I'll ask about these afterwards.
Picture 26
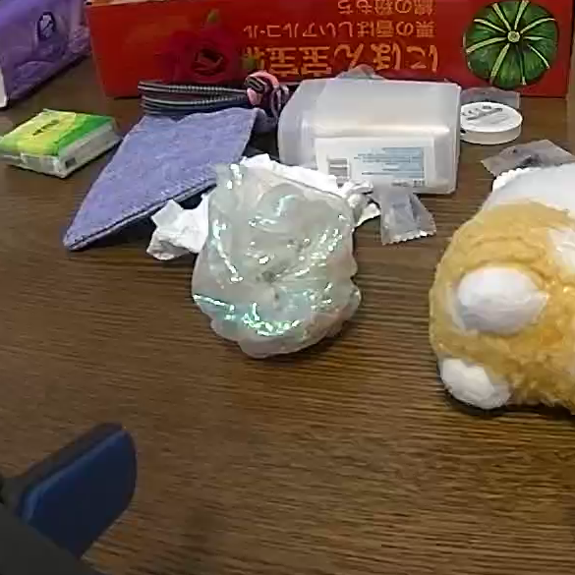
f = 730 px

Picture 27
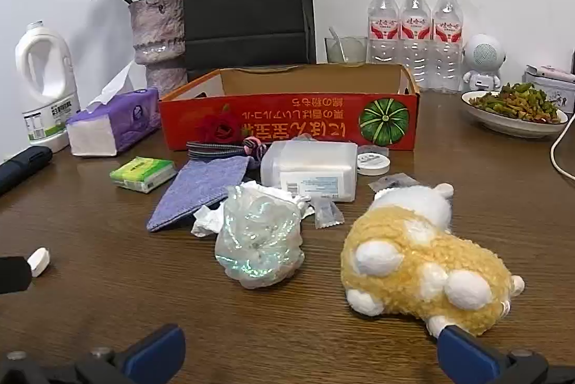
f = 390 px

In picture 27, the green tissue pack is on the left.
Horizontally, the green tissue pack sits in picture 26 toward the left.
